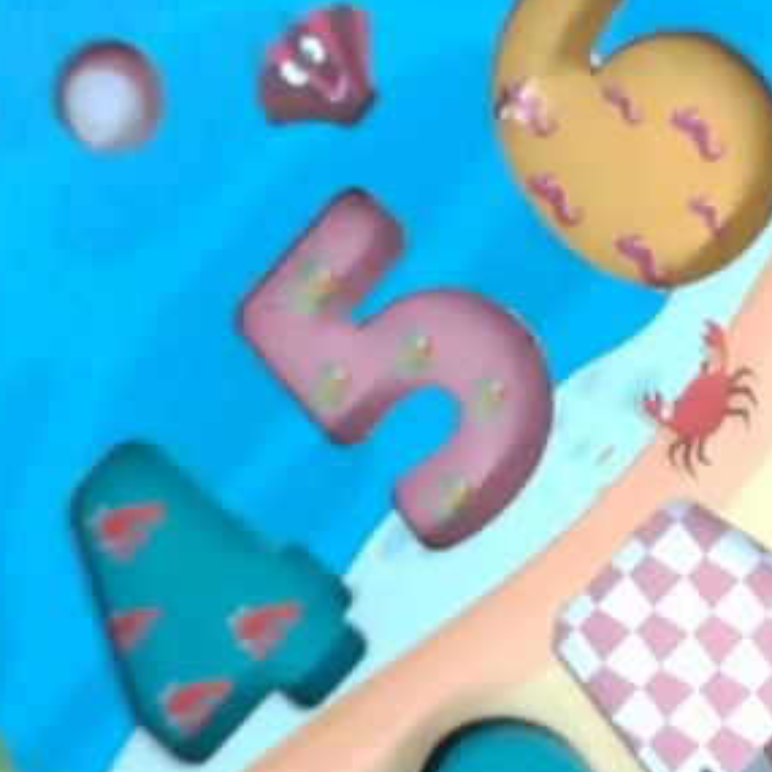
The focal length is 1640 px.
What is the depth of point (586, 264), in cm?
18.8
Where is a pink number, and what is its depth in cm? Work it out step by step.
Location: (451, 339)
Edges: (301, 239), (520, 487)
Size in pixels = √((520 - 301)² + (487 - 239)²) = 331 px
Real size ≈ 3.7 cm
Depth = focal length · real size / size in pixels = 1640 · 3.7 / 331 = 18.3 cm
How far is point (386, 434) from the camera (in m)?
0.190
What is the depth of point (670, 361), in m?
0.189
